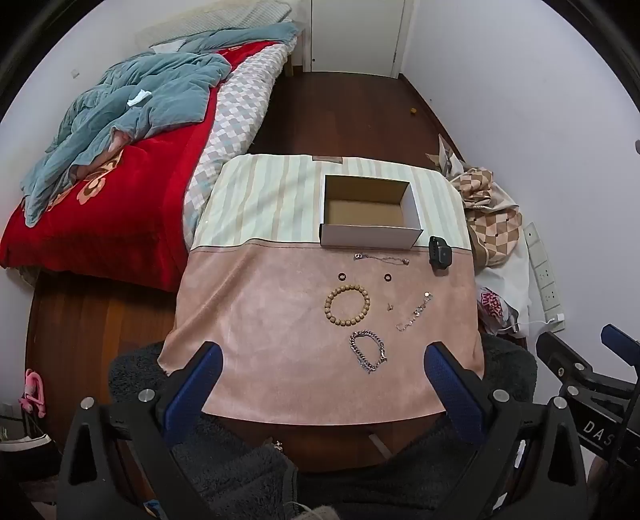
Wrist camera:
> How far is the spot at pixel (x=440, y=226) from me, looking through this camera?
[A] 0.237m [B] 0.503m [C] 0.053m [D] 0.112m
[B] 0.503m
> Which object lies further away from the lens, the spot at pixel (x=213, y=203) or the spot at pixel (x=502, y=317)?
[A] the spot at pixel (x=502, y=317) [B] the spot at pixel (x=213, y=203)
[A] the spot at pixel (x=502, y=317)
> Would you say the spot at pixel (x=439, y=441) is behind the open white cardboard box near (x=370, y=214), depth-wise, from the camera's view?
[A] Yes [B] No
[B] No
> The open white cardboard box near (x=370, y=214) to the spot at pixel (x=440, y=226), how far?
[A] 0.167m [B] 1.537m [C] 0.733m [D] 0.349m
[A] 0.167m
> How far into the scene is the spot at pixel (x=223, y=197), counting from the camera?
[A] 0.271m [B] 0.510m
[B] 0.510m
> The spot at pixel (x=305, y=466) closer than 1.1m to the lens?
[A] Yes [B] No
[A] Yes
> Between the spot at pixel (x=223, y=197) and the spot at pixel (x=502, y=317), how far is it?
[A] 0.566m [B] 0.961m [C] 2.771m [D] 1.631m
[B] 0.961m
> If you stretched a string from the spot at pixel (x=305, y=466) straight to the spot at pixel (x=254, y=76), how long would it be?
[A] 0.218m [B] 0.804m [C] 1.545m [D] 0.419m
[C] 1.545m
